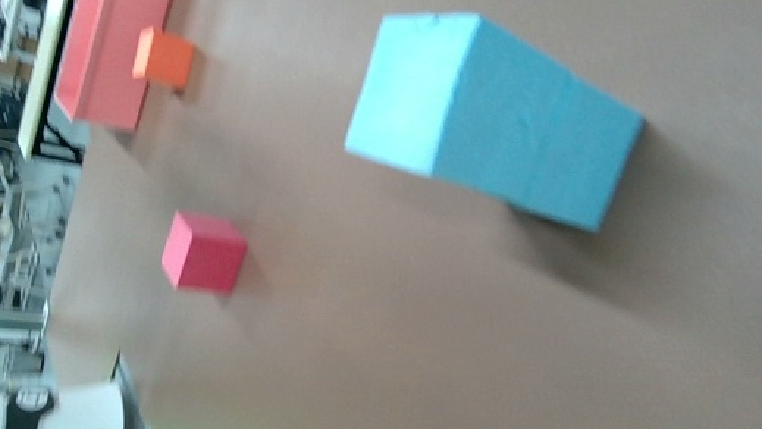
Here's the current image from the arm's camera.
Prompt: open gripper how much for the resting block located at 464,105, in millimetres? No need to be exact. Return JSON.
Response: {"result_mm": 59}

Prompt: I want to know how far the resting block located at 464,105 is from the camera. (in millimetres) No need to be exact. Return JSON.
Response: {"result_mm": 211}

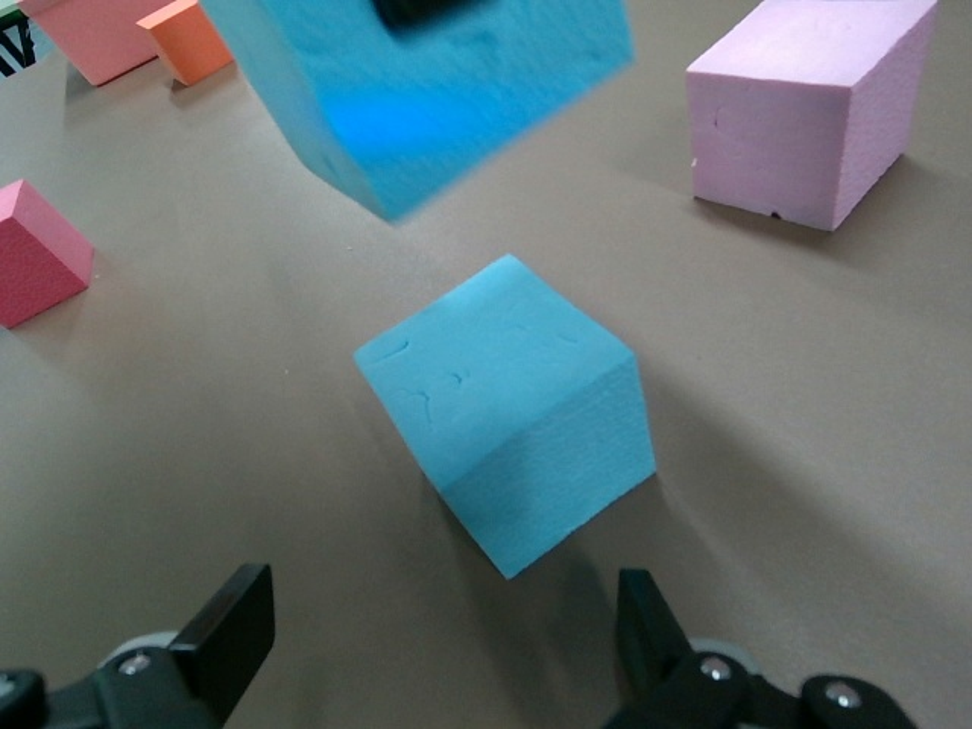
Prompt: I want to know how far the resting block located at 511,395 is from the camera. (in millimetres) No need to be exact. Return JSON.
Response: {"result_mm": 151}

